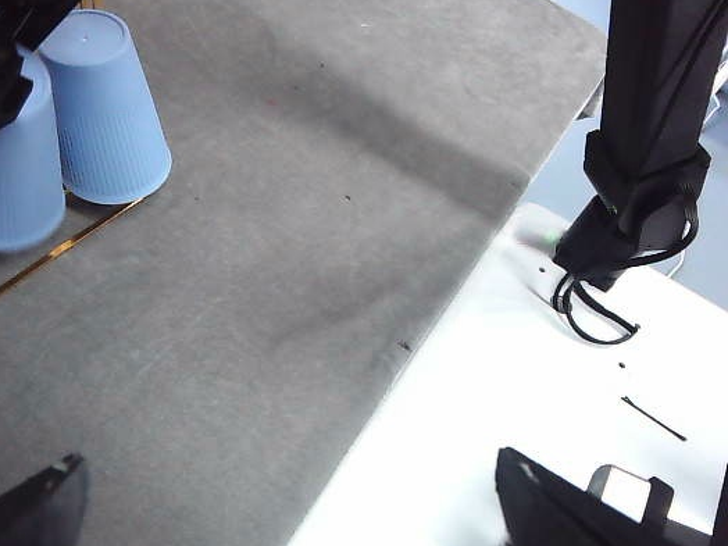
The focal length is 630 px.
After rotating the image 180 degrees, does the cupholder at 47,254 appear to the left of the black arm column at 652,110? Answer: No.
If the cupholder at 47,254 were in the middle of the frame, which direction, left or right, would the camera turn to put the black arm column at 652,110 there instead? Answer: Right.
To crop the black arm column at 652,110 out of the photo while keeping the cupholder at 47,254, which edge should you trim from: bottom or top? Answer: Top.
